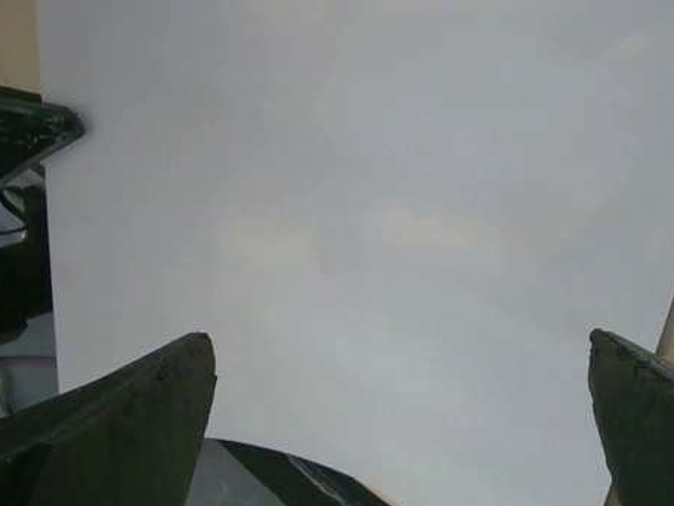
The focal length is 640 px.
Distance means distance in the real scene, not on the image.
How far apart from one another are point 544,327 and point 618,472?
160 mm

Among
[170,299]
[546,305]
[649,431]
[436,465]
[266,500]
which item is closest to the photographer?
[649,431]

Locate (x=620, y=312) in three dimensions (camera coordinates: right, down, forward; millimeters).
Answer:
(115, 24, 250)

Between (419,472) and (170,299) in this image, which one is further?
(170,299)

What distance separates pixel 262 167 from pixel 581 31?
186 mm

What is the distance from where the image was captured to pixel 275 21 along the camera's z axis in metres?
0.32

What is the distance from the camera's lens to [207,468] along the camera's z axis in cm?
54.0

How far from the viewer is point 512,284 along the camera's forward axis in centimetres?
28.3

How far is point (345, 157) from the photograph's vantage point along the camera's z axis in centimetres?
32.9

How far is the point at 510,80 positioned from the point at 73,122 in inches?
7.63

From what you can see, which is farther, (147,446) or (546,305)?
(546,305)

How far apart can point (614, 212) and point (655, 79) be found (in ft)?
0.17

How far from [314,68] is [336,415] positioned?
7.97 inches

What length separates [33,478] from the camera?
0.08 metres

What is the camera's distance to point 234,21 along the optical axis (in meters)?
0.33

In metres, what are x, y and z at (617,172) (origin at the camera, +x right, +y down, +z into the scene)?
(0.107, -0.031, 0.234)

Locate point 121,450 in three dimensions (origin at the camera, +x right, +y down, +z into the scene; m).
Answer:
(-0.033, 0.030, 0.104)

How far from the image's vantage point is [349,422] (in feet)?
1.27

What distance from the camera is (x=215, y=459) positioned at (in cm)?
52.7

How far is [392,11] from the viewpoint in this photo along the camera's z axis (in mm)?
286

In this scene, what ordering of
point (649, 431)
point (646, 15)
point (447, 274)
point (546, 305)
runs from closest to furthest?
point (649, 431), point (646, 15), point (546, 305), point (447, 274)

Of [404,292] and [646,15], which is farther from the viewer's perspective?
[404,292]

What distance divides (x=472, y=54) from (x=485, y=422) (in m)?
0.18
